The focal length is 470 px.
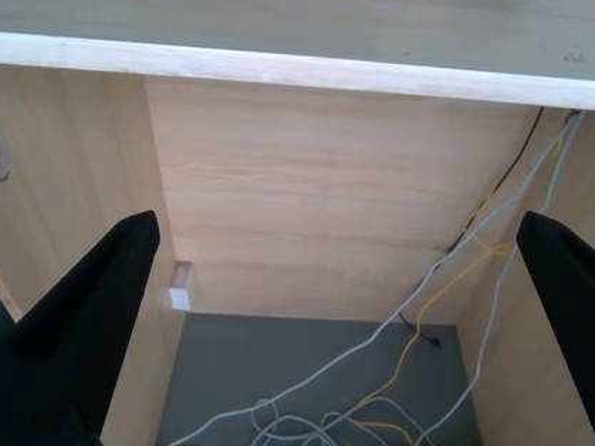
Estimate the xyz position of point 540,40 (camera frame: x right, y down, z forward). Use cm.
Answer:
(15.8, -11.8, 30.7)

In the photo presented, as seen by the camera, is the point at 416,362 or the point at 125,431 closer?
the point at 125,431

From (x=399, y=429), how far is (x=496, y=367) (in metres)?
0.265

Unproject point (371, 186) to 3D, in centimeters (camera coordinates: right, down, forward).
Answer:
(15.2, -7.1, 96.1)

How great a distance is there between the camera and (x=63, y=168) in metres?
0.541

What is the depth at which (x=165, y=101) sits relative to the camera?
2.758 ft

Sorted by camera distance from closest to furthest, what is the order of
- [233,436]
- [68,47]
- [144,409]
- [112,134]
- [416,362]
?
[68,47] < [112,134] < [144,409] < [233,436] < [416,362]

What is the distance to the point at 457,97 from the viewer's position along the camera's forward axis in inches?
10.12

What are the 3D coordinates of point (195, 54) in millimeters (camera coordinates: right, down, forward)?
(-52, -85, 247)

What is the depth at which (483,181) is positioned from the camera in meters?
0.947

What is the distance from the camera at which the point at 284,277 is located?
116.2 centimetres

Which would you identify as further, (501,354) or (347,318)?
(347,318)

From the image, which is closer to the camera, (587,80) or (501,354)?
(587,80)

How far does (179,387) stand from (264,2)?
1013 mm

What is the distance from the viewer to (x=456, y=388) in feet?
3.767

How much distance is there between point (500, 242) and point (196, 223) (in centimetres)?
67.0

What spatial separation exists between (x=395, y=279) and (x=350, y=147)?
0.408 m

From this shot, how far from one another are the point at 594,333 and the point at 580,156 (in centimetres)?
83.4

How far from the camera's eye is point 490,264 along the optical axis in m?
1.086

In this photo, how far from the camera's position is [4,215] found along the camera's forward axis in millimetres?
430

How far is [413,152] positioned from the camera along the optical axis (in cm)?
90.4

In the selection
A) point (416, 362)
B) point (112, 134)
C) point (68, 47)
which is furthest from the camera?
point (416, 362)

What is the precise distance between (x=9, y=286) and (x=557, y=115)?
0.856 m
